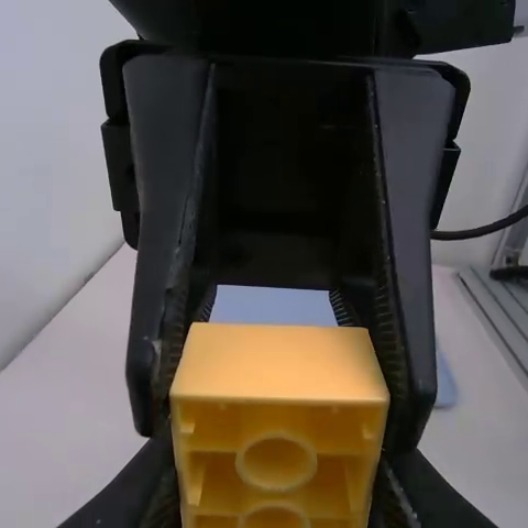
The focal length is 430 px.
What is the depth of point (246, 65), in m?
0.106
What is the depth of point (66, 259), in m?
0.648
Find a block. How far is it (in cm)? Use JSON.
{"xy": [278, 362], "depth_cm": 6.9}
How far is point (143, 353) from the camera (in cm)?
6.0
